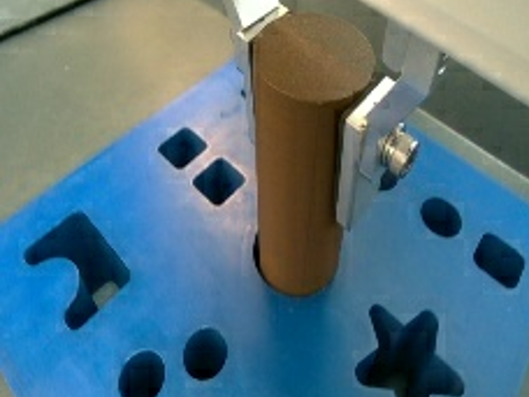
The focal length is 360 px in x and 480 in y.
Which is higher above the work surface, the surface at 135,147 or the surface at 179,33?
surface at 135,147
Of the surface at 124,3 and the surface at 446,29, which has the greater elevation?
surface at 446,29
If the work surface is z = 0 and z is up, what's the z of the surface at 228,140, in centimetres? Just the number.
5.0
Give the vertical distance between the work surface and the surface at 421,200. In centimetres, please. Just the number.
5.1
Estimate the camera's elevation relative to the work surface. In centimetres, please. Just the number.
19.8
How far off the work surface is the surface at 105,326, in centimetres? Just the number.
5.1
